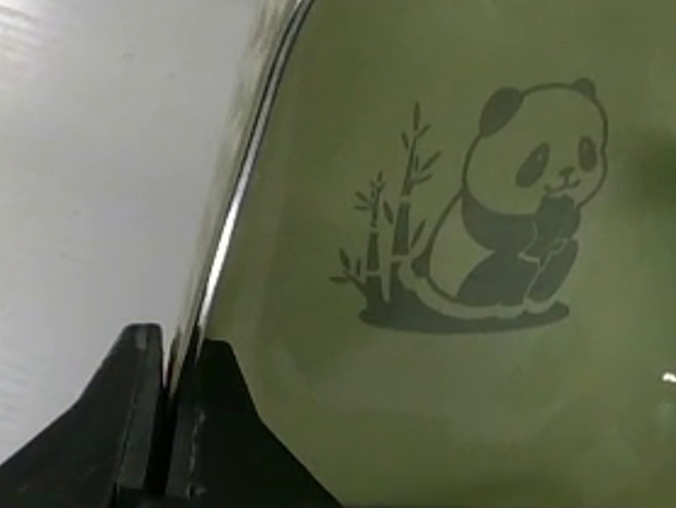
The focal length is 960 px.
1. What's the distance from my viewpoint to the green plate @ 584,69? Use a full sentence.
In camera coordinates, the green plate @ 584,69 has a depth of 178 mm.
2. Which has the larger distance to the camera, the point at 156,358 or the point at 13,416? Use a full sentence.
In terms of distance to the camera, between the point at 156,358 and the point at 13,416 the larger belongs to the point at 13,416.
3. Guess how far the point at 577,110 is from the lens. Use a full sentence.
The camera sees the point at 577,110 at a depth of 181 mm.
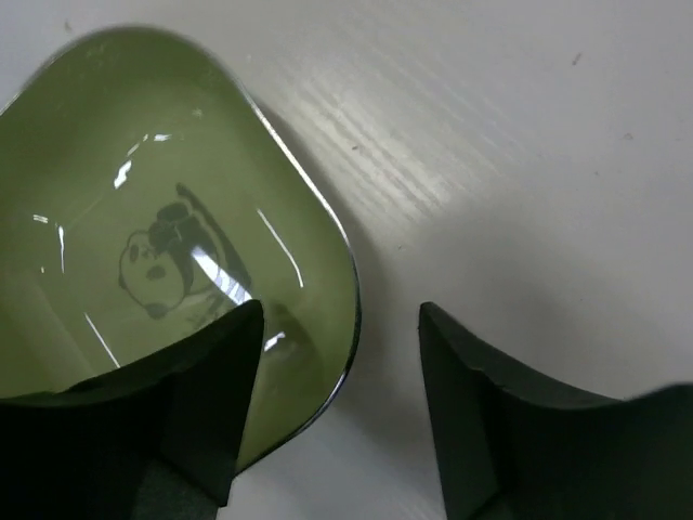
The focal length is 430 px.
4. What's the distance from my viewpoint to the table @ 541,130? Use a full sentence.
In camera coordinates, the table @ 541,130 has a depth of 140 mm.
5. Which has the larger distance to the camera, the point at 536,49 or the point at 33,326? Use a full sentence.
In terms of distance to the camera, between the point at 536,49 and the point at 33,326 the larger belongs to the point at 33,326.
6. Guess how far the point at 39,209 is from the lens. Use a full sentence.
The camera sees the point at 39,209 at a depth of 171 mm.
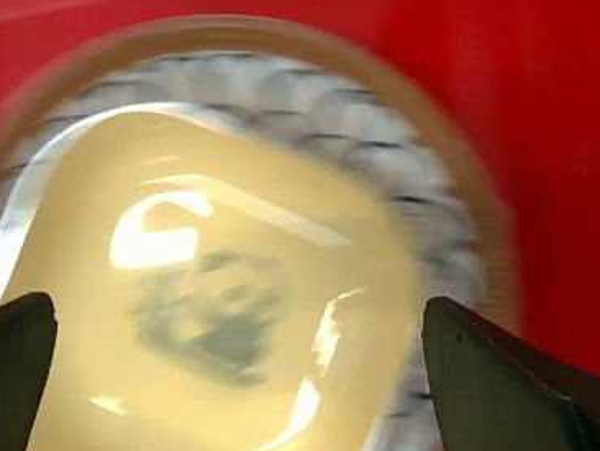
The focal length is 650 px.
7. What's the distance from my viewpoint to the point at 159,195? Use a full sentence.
In camera coordinates, the point at 159,195 has a depth of 230 mm.
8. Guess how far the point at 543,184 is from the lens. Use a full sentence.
The camera sees the point at 543,184 at a depth of 259 mm.
